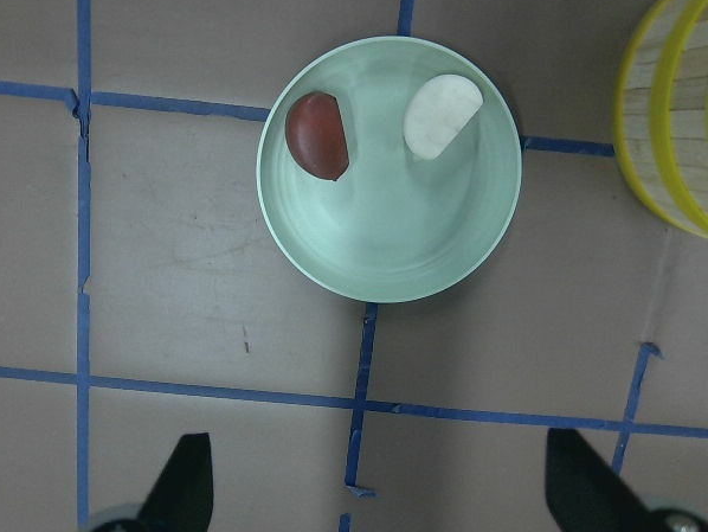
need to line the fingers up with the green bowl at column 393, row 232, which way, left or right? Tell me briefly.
Should be right.
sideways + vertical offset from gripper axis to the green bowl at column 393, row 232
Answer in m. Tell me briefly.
Go 0.035 meters right and 0.038 meters up.
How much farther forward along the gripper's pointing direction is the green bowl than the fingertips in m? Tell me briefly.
0.292 meters.
